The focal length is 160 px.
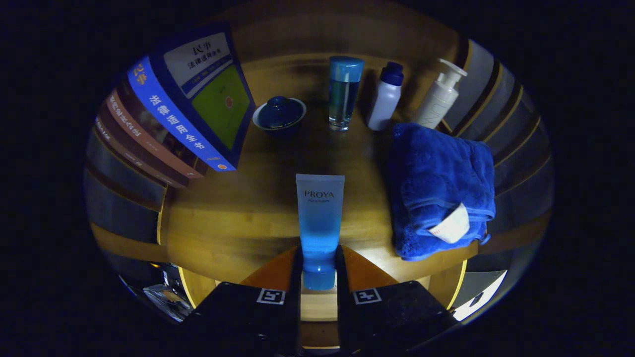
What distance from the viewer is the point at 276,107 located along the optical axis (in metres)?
0.184

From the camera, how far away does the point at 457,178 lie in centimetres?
13.0

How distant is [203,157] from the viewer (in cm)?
17.0

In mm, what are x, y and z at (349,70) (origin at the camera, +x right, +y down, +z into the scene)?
(30, -139, 127)

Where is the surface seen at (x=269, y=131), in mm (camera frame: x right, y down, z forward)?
(-68, -81, 194)

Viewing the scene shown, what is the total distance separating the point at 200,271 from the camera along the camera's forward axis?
5.90 inches

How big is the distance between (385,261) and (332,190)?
137 millimetres

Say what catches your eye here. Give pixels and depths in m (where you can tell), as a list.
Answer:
- lidded blue bowl (279, 115): 0.187 m
- wooden countertop (238, 218): 0.187 m
- blue squeeze tube (319, 223): 0.113 m
- clear blue bottle (344, 92)
- folded blue towel (439, 188): 0.121 m
- white pump bottle (440, 96): 0.145 m

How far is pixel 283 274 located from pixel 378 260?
0.129 metres

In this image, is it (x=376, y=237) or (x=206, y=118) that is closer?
(x=206, y=118)

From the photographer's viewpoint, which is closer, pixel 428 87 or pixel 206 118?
pixel 206 118

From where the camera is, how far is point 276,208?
0.193m

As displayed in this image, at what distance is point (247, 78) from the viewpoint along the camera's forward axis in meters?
0.191

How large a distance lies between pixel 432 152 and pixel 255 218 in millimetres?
217

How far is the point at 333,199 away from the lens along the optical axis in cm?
10.8

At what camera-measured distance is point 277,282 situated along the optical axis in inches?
2.89

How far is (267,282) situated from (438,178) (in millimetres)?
165
